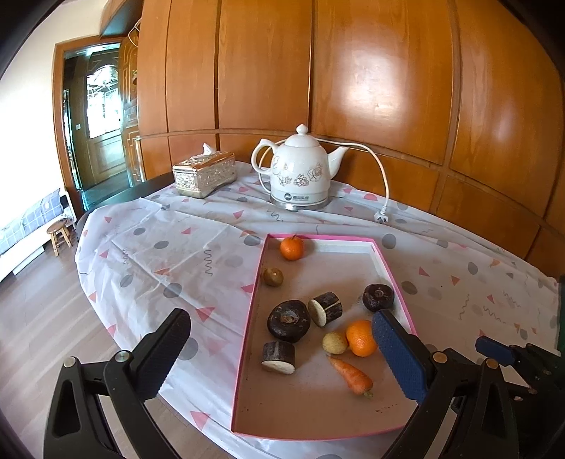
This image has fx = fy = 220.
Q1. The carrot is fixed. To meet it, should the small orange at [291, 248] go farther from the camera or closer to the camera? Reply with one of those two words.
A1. Closer

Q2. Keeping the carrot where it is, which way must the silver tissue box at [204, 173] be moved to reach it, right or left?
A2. Right

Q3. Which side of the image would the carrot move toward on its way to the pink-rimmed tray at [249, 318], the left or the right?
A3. Left

